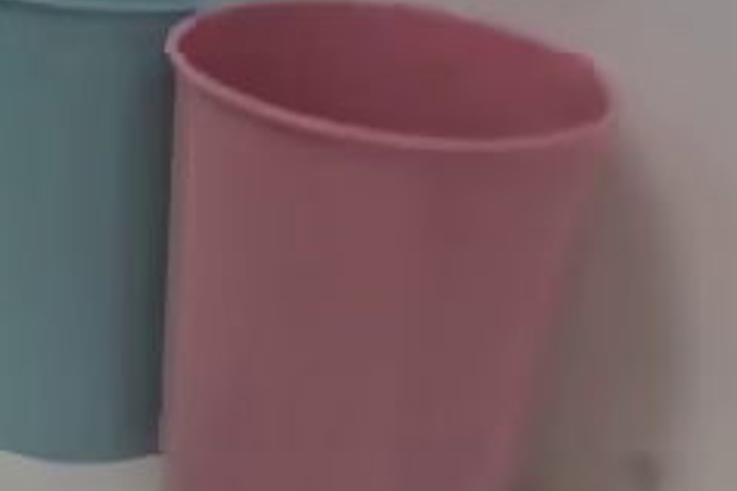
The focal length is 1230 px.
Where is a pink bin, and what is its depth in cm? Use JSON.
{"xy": [368, 268], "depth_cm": 40.4}
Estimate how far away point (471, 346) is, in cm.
42.5
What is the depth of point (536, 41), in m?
0.487
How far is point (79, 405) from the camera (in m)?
0.554
